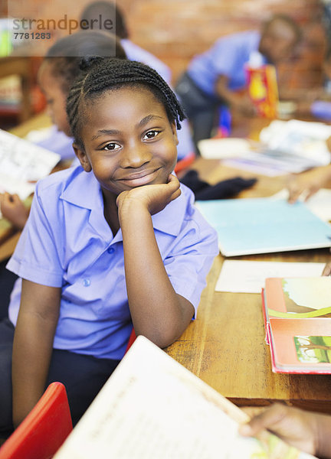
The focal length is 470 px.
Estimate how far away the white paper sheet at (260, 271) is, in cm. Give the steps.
Endpoints: (219, 272), (321, 276)
True size: about 23.6 cm
Size in pixels = sqrt((321 - 219)^2 + (276 - 272)^2) = 102 px
Depth = focal length * true size / size in pixels = 470 * 23.6 / 102 = 108.7 cm
